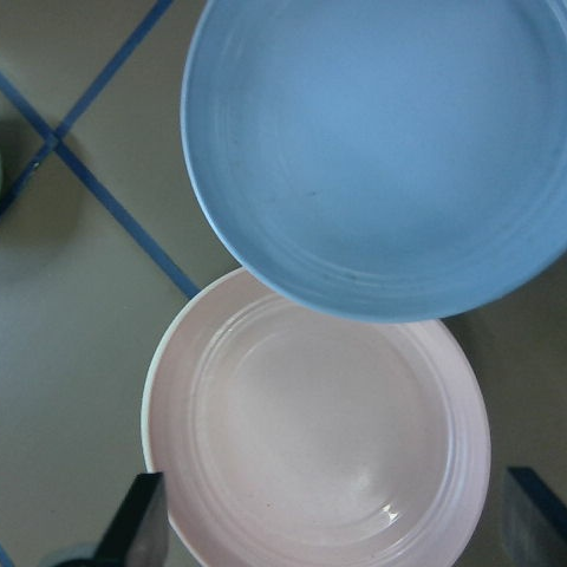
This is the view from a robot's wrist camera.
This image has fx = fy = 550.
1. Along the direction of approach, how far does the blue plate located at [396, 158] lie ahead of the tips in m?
Along the gripper's pointing direction, the blue plate lies ahead of the fingertips by 0.10 metres.
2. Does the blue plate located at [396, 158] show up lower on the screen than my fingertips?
No.
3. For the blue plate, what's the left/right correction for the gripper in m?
To be in line with the blue plate, the fingertips should slide 0.04 metres to the right.
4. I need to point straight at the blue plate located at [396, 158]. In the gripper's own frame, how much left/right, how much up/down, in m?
The alignment correction needed for the blue plate located at [396, 158] in the gripper's own frame is 0.04 metres to the right and 0.10 metres up.
